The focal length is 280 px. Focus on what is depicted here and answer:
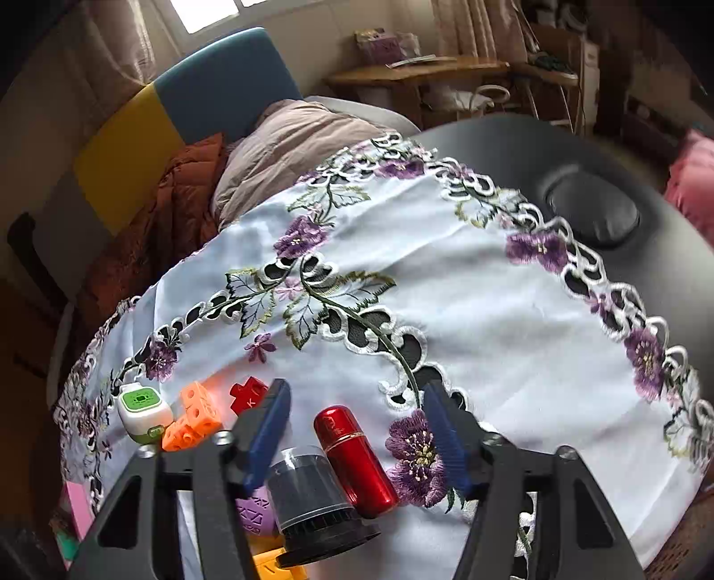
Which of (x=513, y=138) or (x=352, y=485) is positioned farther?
(x=513, y=138)

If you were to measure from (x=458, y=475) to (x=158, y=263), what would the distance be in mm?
642

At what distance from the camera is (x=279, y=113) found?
50.7 centimetres

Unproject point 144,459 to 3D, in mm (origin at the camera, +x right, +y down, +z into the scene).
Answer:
(-64, 45, 55)

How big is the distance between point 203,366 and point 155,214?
1.594 feet

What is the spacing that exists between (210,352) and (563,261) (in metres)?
0.33

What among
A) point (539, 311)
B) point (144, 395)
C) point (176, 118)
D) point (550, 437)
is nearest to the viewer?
point (550, 437)

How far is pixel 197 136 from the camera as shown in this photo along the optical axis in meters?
0.57

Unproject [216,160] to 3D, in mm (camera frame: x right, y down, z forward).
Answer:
(-317, -347, 498)

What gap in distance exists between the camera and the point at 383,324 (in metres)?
0.20

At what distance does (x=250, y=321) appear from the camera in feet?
0.78

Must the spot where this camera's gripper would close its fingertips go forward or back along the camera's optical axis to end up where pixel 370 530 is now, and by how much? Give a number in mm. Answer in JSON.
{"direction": "back", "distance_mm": 28}

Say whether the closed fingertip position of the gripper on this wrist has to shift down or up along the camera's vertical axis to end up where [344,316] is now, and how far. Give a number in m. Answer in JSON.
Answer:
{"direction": "up", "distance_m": 0.033}

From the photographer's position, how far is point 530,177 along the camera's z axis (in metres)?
0.24

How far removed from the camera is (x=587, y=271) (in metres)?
0.17

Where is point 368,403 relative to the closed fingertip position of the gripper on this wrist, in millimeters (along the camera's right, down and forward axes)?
(7, 23, 43)

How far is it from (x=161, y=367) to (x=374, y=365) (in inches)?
9.01

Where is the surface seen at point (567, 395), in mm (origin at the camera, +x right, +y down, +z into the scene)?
(136, 53, 131)

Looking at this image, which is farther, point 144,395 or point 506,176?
point 506,176

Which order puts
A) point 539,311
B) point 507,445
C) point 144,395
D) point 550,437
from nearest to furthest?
point 507,445
point 550,437
point 539,311
point 144,395

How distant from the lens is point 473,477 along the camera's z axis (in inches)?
2.38

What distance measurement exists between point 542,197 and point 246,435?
31.9 cm

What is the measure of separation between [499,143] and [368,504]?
0.42 metres

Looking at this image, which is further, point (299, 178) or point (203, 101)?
point (203, 101)

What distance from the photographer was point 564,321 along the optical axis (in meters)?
0.16

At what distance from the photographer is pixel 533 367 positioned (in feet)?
0.49

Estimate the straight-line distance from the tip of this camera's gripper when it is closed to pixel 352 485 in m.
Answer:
0.06
